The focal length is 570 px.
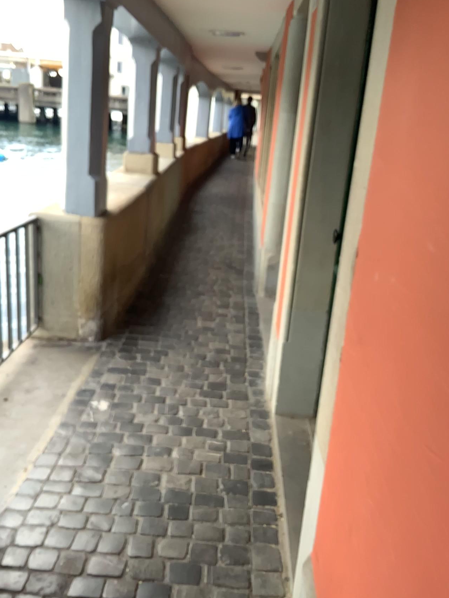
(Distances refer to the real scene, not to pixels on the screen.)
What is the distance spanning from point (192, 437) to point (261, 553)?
2.29 feet

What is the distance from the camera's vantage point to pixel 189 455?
2.34m

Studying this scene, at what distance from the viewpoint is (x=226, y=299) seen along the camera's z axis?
13.8ft

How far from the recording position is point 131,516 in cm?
198

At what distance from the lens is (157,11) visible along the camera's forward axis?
429 cm

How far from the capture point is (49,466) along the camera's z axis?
7.25ft

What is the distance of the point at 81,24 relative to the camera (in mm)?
2828

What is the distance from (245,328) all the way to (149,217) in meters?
1.52

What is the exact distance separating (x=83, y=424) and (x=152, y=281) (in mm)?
2183

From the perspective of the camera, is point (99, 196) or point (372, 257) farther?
point (99, 196)

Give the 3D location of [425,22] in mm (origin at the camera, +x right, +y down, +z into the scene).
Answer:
(301, -415, 845)

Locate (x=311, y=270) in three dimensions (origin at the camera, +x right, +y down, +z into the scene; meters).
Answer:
(0.36, -0.12, 2.38)

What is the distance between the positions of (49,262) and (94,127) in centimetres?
80

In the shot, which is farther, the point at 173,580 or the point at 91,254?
the point at 91,254

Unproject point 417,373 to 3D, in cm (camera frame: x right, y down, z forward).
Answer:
(25, 10, 75)

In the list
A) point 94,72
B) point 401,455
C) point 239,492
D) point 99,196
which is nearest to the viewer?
point 401,455

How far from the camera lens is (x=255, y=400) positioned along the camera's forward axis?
2835mm

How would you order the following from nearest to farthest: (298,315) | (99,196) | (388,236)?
(388,236) → (298,315) → (99,196)

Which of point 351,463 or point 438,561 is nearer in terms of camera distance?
point 438,561

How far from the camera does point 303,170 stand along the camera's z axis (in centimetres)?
231

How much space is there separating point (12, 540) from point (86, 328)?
164cm

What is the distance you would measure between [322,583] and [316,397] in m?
1.28

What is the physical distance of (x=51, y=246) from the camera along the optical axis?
3190 mm
